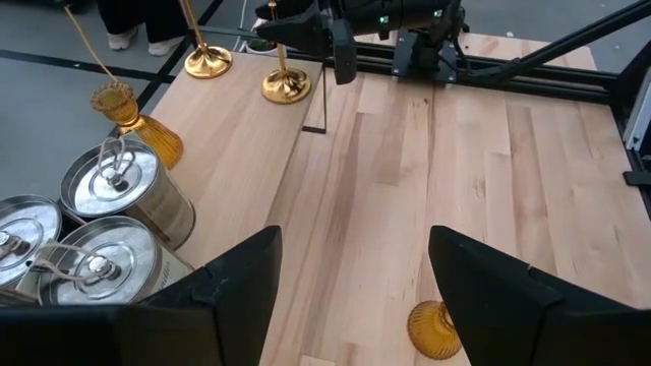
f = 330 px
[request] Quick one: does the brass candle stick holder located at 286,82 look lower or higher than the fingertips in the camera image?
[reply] Higher.
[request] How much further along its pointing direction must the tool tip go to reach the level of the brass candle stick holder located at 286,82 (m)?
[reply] 0.364 metres.
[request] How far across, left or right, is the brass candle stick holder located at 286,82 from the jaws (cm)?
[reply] Left: 6.7 centimetres.
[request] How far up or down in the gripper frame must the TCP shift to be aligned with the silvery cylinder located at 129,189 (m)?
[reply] Down: 0.035 metres.
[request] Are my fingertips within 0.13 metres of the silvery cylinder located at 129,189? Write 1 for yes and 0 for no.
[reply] 0
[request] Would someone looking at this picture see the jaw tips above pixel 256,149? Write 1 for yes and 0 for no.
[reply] 0.
